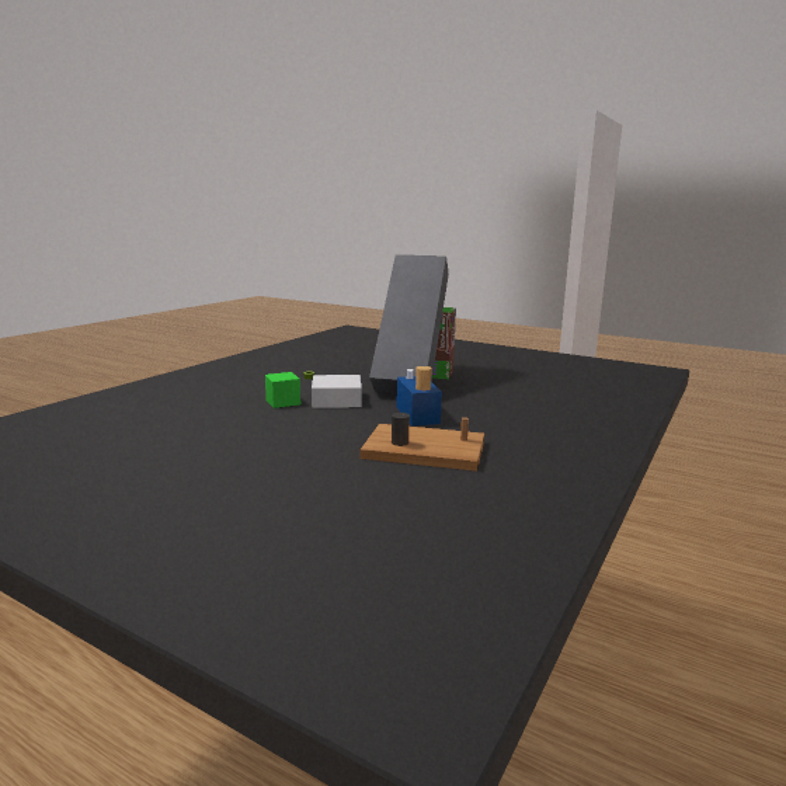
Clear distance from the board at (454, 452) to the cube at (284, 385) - 6 inches
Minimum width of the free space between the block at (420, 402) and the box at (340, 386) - 2 inches
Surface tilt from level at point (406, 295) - 47 deg
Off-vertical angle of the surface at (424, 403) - 0 deg
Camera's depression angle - 17 deg
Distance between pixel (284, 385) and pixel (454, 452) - 11 inches
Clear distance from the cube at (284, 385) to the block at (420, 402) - 5 inches
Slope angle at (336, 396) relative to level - 90 deg
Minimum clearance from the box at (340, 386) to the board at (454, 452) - 4 inches
